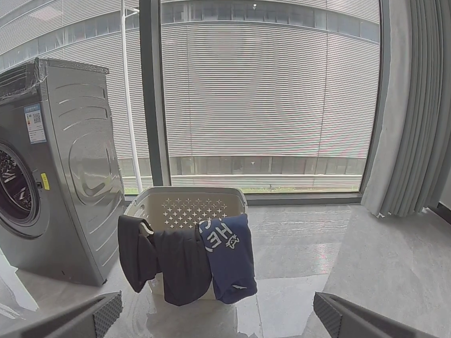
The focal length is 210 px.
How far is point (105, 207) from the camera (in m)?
0.79
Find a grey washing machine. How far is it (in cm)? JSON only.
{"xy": [35, 130], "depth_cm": 46.1}
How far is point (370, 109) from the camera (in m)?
1.14
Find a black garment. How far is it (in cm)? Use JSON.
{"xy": [184, 264], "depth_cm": 55.8}
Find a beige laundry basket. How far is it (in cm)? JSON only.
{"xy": [165, 207], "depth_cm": 81.9}
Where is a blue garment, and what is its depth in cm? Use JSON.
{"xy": [226, 238], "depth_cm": 52.9}
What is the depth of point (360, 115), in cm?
116.2
